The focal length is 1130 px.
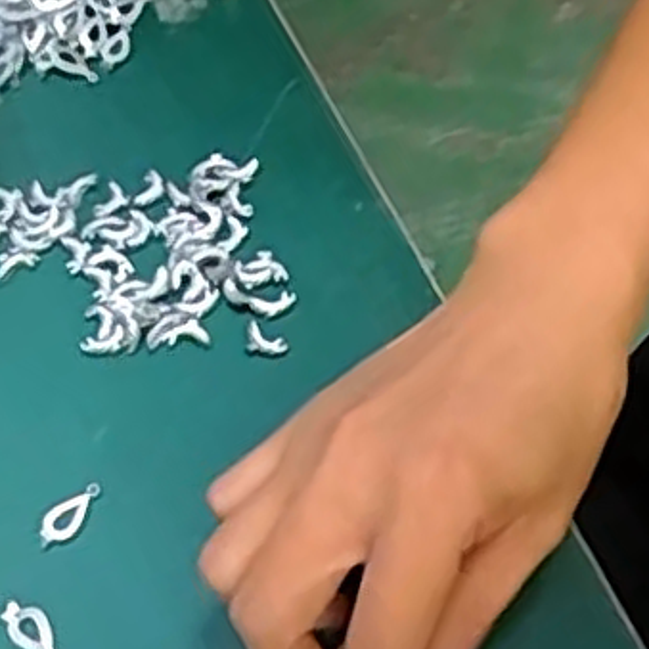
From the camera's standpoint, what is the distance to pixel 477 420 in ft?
0.808

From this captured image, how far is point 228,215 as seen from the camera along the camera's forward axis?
363mm

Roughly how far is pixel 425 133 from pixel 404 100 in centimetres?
7.5

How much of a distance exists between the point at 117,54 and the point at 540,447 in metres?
0.234

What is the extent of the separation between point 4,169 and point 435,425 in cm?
19.3

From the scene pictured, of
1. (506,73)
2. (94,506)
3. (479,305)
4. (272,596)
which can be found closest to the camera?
(272,596)

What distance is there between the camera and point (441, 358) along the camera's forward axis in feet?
0.880

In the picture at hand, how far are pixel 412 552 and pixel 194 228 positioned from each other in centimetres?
15.6

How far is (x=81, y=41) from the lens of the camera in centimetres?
41.0

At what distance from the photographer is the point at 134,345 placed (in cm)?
33.9

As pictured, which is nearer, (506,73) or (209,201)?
(209,201)

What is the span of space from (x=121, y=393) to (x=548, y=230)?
0.431 ft

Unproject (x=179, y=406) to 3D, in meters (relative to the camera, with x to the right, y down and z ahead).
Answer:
(-0.042, 0.024, 0.330)

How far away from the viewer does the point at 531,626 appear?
282 mm

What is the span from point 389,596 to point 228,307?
0.422ft

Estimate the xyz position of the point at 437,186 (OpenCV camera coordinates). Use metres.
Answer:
(0.130, -0.158, 1.307)

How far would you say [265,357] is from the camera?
1.100ft

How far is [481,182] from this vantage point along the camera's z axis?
130.6cm

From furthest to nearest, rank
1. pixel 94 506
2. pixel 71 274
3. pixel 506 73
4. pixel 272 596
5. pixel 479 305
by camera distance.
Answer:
1. pixel 506 73
2. pixel 71 274
3. pixel 94 506
4. pixel 479 305
5. pixel 272 596

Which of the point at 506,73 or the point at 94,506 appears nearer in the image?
the point at 94,506

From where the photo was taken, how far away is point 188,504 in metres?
0.311

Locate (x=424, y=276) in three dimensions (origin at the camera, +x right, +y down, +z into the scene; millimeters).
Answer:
(31, -15, 352)

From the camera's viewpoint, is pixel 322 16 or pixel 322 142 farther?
pixel 322 16
